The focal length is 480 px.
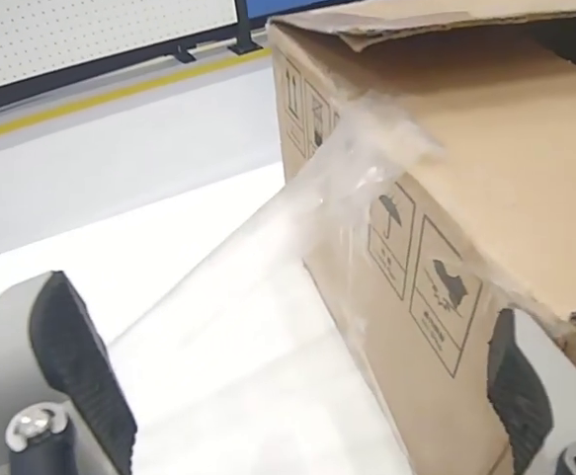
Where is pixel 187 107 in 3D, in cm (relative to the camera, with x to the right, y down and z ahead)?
(-41.6, -53.9, 202.8)

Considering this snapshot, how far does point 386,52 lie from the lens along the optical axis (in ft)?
0.770

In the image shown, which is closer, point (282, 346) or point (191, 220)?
point (282, 346)

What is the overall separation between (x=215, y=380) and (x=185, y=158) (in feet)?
5.009

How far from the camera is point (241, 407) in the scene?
0.878ft

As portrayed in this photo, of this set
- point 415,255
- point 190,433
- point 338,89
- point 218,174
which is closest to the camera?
point 415,255

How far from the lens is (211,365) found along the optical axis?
0.292m

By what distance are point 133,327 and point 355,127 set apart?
21.0cm

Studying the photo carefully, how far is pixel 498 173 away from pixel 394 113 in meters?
0.051

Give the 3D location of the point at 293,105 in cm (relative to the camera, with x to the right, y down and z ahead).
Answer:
(0.3, -7.1, 26.1)

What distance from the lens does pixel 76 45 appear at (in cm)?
210.1

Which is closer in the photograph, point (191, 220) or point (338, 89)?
point (338, 89)

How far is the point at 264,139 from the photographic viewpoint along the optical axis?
5.885 feet

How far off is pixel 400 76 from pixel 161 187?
147.3 centimetres

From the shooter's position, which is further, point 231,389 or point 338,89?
point 231,389

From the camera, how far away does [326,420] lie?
0.838 feet

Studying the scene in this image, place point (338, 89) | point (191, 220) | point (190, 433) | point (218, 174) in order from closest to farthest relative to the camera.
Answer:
1. point (338, 89)
2. point (190, 433)
3. point (191, 220)
4. point (218, 174)

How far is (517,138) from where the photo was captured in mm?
173

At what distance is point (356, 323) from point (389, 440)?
0.216 ft

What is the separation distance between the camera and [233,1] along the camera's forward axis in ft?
7.724

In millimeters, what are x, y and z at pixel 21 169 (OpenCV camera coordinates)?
(-964, -247, 1747)

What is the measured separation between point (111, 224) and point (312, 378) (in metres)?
0.235

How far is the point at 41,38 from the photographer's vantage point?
201.8cm
